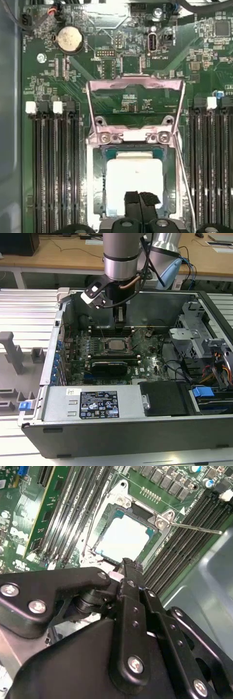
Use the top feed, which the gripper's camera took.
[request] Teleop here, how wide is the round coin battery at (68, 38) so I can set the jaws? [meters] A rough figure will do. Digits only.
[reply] 0.02
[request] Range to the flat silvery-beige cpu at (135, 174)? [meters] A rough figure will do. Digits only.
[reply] 0.22
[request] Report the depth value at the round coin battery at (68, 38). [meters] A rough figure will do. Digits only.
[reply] 0.22
